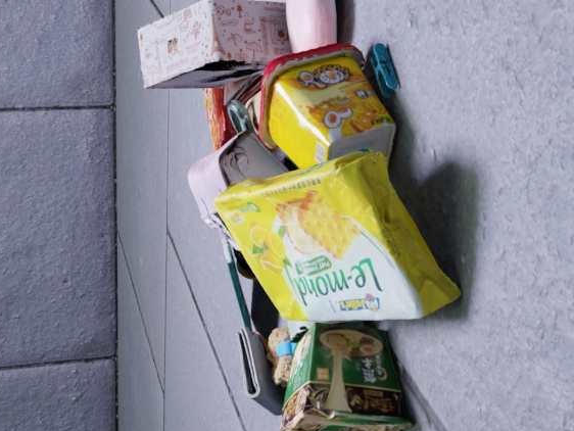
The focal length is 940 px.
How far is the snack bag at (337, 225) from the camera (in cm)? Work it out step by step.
Edge pixels: (215, 199), (459, 295)
True span ≈ 24.7 cm
Span in the image = √((459 − 215)² + (295 − 199)²) = 262 px
Distance = focal length × true span ÷ span in the image = 940 × 24.7 ÷ 262 = 88.6 cm
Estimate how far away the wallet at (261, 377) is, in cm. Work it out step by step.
Edge pixels: (241, 329), (277, 416)
True span ≈ 13.2 cm
Span in the image = √((277 − 241)² + (416 − 329)²) = 94 px
Distance = focal length × true span ÷ span in the image = 940 × 13.2 ÷ 94 = 132.0 cm
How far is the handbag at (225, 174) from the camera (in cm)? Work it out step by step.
Edge pixels: (264, 143), (202, 219)
True span ≈ 12.7 cm
Span in the image = √((264 − 202)² + (219 − 143)²) = 98 px
Distance = focal length × true span ÷ span in the image = 940 × 12.7 ÷ 98 = 121.8 cm
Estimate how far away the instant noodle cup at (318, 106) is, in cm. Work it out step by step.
Edge pixels: (258, 127), (395, 126)
True span ≈ 13.9 cm
Span in the image = √((395 − 258)² + (127 − 126)²) = 137 px
Distance = focal length × true span ÷ span in the image = 940 × 13.9 ÷ 137 = 95.4 cm
